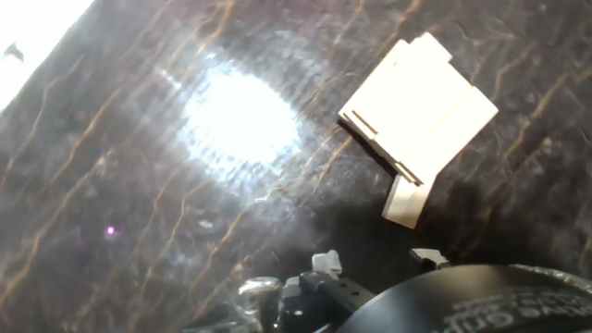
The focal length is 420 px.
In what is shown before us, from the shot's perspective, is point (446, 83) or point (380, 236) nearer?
point (446, 83)

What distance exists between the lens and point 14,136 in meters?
0.352

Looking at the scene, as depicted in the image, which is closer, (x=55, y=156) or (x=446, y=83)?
(x=446, y=83)

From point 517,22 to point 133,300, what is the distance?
0.415 meters

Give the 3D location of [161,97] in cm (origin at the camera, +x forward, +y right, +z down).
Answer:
(35.9, -12.0, -6.1)

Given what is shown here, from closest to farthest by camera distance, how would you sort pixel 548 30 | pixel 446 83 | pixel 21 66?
pixel 446 83, pixel 21 66, pixel 548 30

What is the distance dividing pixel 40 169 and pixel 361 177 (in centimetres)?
27.3

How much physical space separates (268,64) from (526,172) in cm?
24.9

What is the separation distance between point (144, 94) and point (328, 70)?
0.159 metres

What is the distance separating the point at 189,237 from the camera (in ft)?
1.190

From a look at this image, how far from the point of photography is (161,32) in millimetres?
358

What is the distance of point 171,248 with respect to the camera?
0.362m

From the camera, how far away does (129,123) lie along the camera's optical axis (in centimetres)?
35.8

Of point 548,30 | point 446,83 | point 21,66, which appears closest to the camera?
point 446,83

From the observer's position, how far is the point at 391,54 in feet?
1.067

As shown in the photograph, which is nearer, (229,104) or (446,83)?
(446,83)

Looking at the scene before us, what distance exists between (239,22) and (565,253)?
0.357 meters

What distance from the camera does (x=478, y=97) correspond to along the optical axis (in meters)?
0.302

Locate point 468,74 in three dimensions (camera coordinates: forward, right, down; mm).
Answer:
(373, 147, -84)

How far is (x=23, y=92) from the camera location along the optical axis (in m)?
0.352

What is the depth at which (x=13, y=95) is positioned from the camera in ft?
1.152

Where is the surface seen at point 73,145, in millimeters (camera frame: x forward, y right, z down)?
(355, -193, -20)
